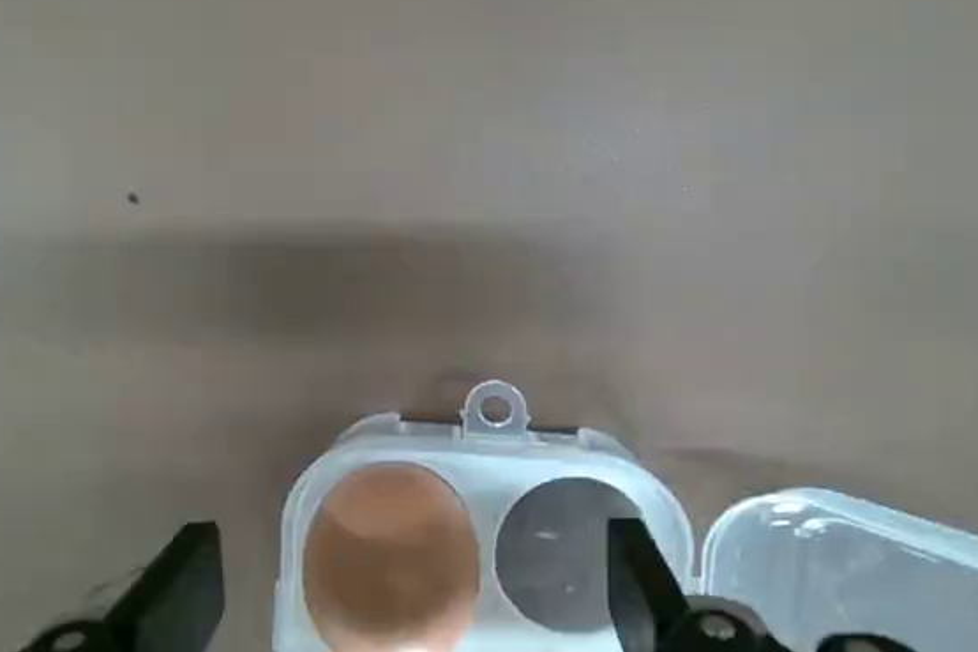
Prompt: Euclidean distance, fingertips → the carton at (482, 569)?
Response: 30 mm

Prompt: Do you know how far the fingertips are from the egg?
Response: 12 mm

